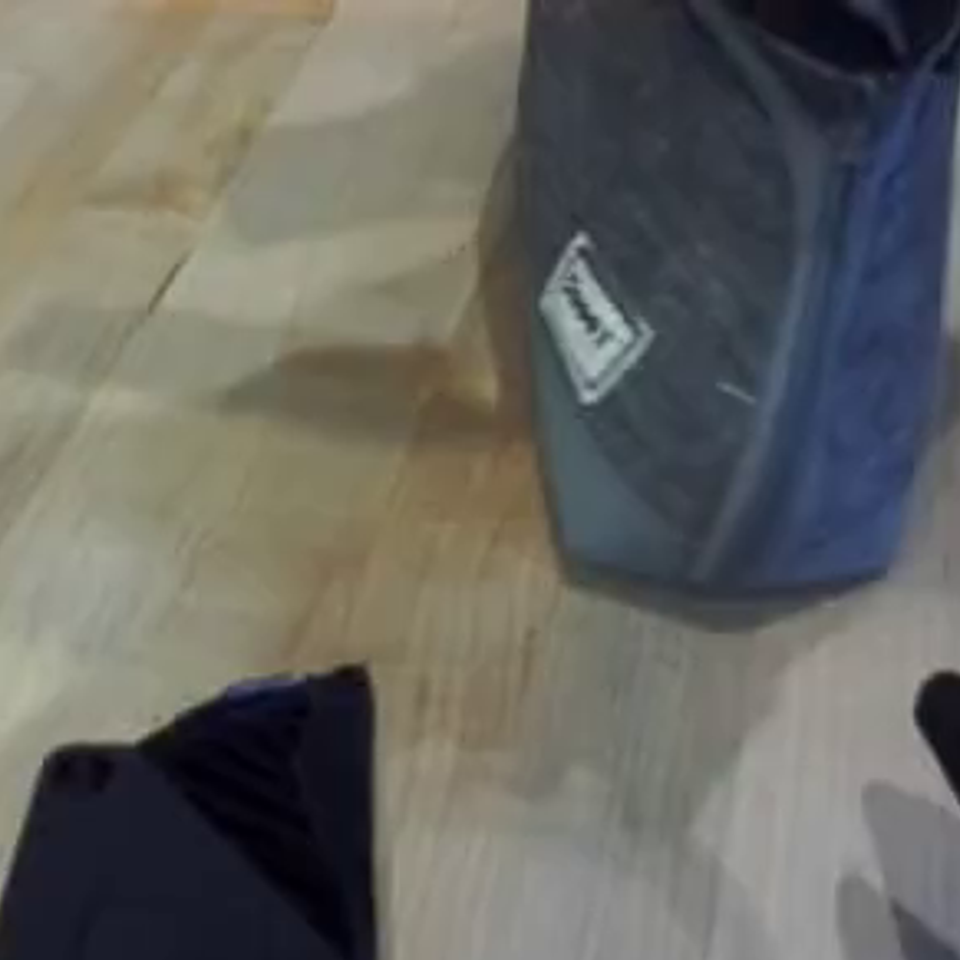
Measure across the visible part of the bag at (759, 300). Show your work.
True span ≈ 9.3 cm
Edge pixels: (514, 269), (942, 324)
Span in pixels = √((942 - 514)² + (324 - 269)²) = 432 px
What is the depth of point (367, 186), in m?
0.380
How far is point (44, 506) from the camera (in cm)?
30.6
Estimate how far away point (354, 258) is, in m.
0.358
